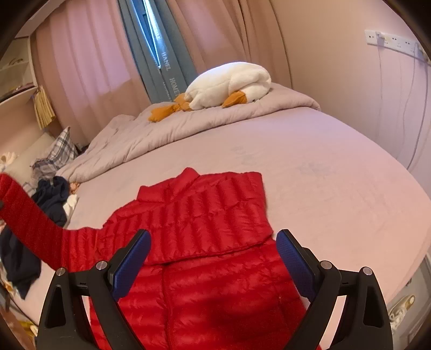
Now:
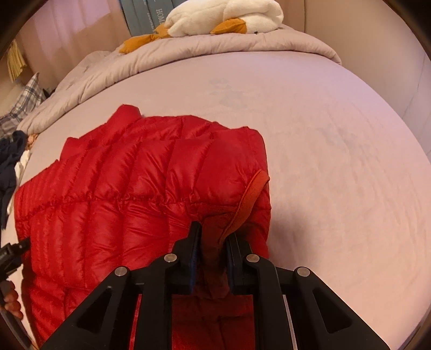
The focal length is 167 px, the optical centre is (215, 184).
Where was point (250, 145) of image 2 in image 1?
[260, 181]
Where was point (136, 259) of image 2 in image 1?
[221, 229]
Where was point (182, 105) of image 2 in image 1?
[220, 166]
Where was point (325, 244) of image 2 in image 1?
[303, 217]
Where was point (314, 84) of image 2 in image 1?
[296, 137]
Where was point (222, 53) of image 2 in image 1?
[233, 123]
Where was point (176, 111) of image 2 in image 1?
[217, 170]
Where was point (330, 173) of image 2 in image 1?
[303, 187]
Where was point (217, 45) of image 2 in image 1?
[229, 117]
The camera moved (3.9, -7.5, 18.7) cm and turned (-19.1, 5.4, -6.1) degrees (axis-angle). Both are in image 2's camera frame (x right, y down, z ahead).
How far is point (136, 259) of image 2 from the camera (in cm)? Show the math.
Match in image 1: (221, 229)
Lens distortion: too large to triangulate
Estimated depth ≈ 10.7 cm
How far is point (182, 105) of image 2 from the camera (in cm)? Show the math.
Match in image 1: (220, 166)
Lens distortion: too large to triangulate
Estimated depth ≈ 26.0 cm
